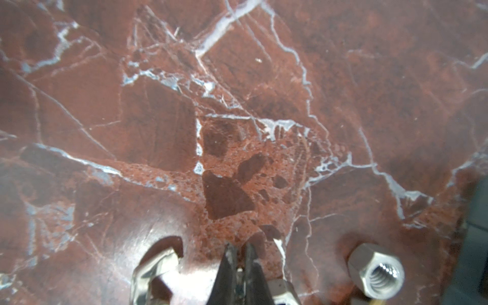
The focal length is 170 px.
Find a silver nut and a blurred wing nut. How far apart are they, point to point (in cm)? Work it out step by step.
Silver nut: pixel (364, 263), depth ≈ 9.6 cm
Blurred wing nut: pixel (153, 266), depth ≈ 8.8 cm
Difference across the image ≈ 11.4 cm
Depth difference = 9.6 - 8.8 = 0.8 cm
Straight-line distance = √(difference across the image² + depth difference²) = √(11.4² + 0.8²) = 11.4 cm
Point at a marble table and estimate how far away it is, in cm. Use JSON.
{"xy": [195, 277], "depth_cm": 9.9}
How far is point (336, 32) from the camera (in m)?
0.093
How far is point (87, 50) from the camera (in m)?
0.085
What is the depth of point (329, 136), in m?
0.098
